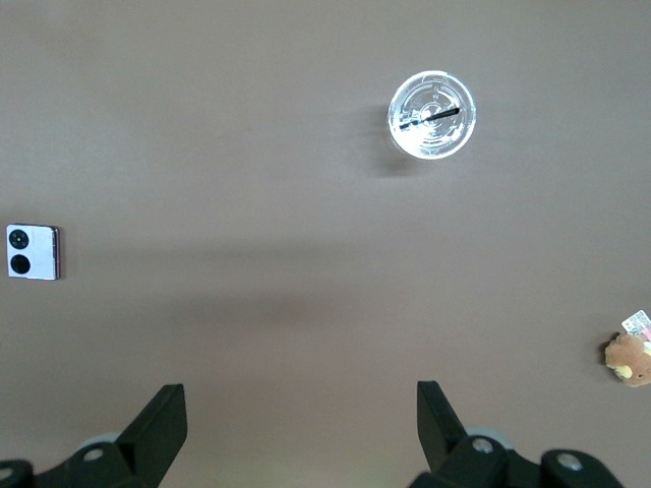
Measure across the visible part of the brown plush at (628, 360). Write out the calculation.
Real span ≈ 8.0 cm
Edges: (628, 333), (628, 384)
Span in pixels = 384 - 333 = 51 px
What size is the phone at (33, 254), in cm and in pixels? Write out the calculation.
Real span ≈ 8.6 cm
Edges: (33, 225), (33, 279)
Span in pixels = 279 - 225 = 54 px
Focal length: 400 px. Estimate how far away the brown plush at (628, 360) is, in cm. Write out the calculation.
Distance from the camera = focal length · real span / span in pixels = 400 · 8.0 / 51 = 62.7 cm
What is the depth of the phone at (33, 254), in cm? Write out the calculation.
Distance from the camera = focal length · real span / span in pixels = 400 · 8.6 / 54 = 63.7 cm
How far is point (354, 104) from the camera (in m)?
0.576
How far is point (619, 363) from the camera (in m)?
0.588
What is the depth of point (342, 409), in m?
0.642
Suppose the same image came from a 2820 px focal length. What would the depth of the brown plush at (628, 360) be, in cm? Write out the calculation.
Distance from the camera = focal length · real span / span in pixels = 2820 · 8.0 / 51 = 442.4 cm
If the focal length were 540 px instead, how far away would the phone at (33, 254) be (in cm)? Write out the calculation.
Distance from the camera = focal length · real span / span in pixels = 540 · 8.6 / 54 = 86.0 cm
